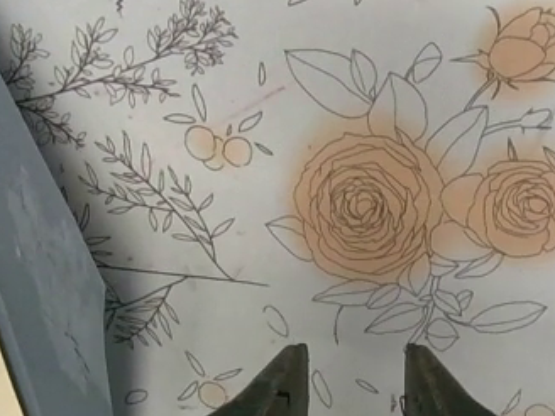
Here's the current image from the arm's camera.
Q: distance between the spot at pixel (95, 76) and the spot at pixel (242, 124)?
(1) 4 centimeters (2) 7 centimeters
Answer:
1
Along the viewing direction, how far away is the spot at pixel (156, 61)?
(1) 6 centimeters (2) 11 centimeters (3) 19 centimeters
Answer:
3
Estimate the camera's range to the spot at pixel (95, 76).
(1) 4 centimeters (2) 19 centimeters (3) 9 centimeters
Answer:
2
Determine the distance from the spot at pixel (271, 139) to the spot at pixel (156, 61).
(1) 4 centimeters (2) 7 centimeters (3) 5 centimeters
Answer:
1
